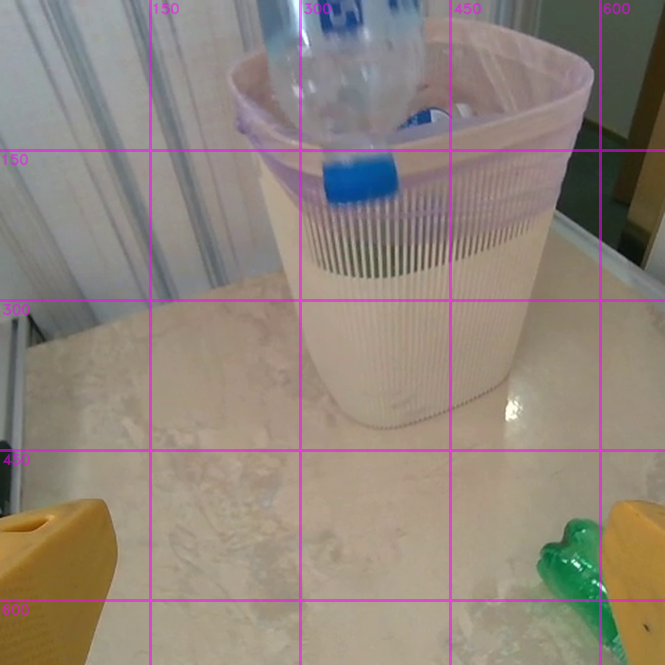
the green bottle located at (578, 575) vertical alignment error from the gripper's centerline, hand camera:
down: 25.2 cm
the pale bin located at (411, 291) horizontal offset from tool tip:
right: 4.0 cm
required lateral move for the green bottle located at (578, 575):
right
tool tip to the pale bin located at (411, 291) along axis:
30.8 cm
